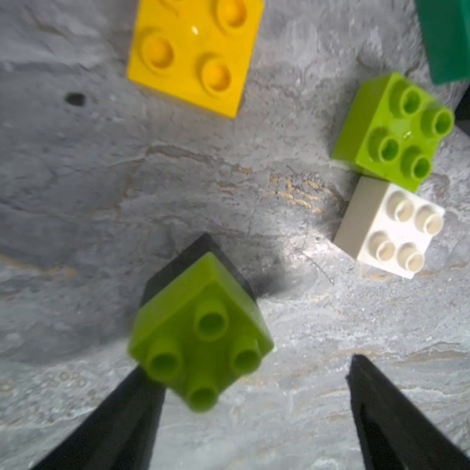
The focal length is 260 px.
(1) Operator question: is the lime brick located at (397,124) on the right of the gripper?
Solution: Yes.
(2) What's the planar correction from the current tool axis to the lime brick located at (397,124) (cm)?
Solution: 5.1 to the right, 7.5 up
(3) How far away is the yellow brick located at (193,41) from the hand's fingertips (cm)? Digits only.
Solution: 10.2
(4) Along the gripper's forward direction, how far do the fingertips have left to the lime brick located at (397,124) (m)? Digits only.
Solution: 0.039
